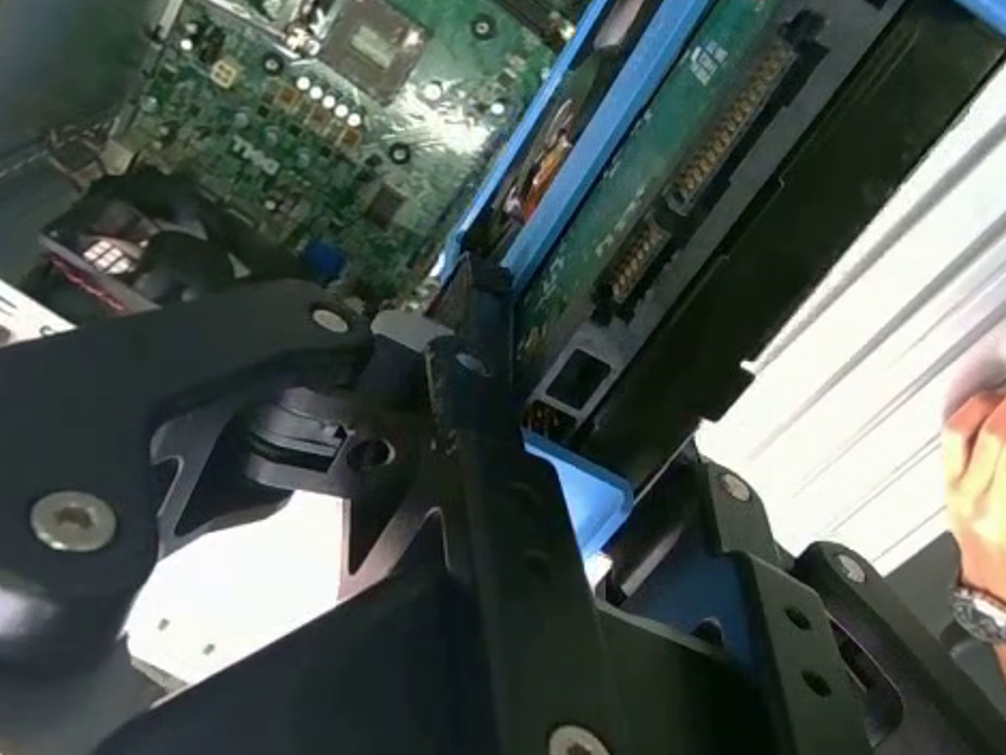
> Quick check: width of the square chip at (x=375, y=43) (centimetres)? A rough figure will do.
about 4 cm
